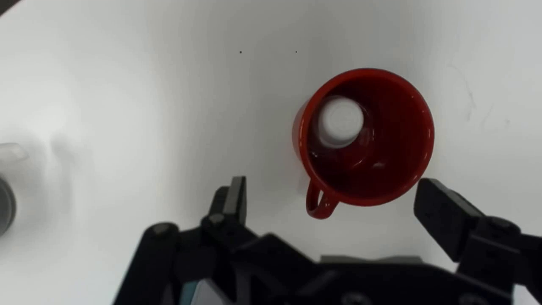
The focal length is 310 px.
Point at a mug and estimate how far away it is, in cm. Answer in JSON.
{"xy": [396, 144], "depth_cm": 22.5}
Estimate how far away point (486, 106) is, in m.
0.286
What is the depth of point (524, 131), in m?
0.289
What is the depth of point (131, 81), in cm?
27.4
